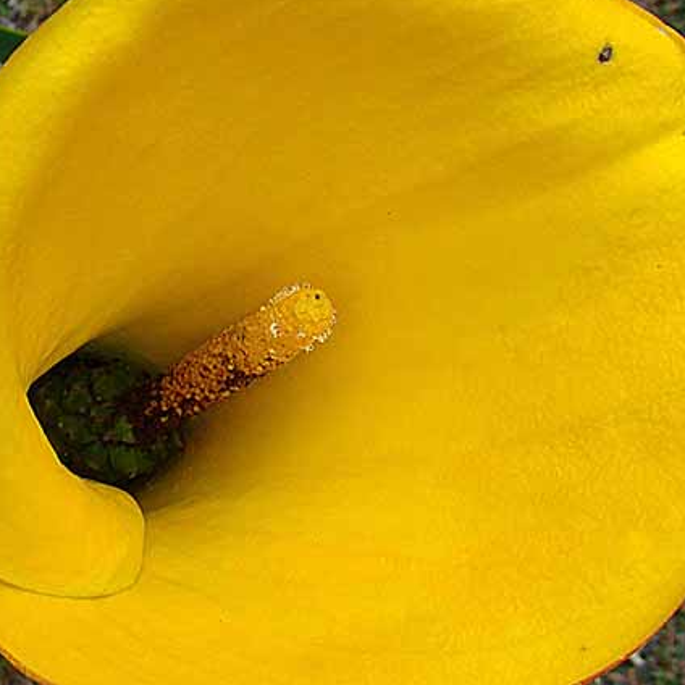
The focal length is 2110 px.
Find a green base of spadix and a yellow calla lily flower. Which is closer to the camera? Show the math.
Green base of spadix: at (100, 420), depth ≈ 30.2 cm
Yellow calla lily flower: at (432, 380), depth ≈ 26.3 cm
Depths: 26.3 < 30.2
Closer: yellow calla lily flower
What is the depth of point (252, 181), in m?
0.261
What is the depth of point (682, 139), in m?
0.248
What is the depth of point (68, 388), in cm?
30.4
